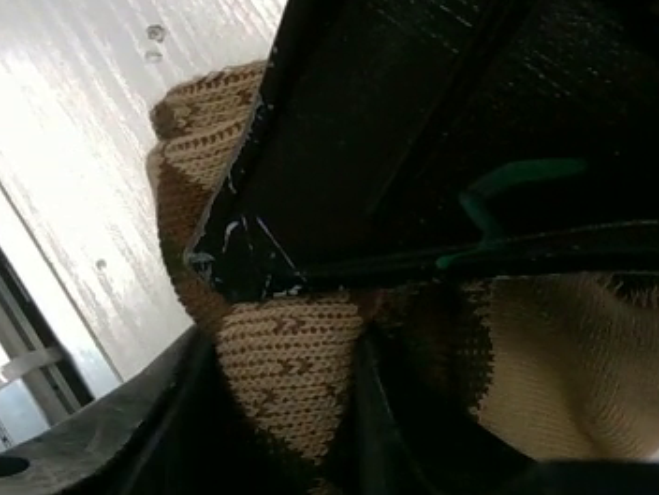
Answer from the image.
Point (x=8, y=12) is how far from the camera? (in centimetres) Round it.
About 16cm.
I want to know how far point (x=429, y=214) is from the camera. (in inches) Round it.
I'd say 4in.
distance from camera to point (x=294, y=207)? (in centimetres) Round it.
About 11cm.
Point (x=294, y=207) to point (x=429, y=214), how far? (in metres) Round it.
Roughly 0.02m in a straight line.
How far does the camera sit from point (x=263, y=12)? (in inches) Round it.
Somewhere near 6in.
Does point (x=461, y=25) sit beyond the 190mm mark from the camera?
Nope
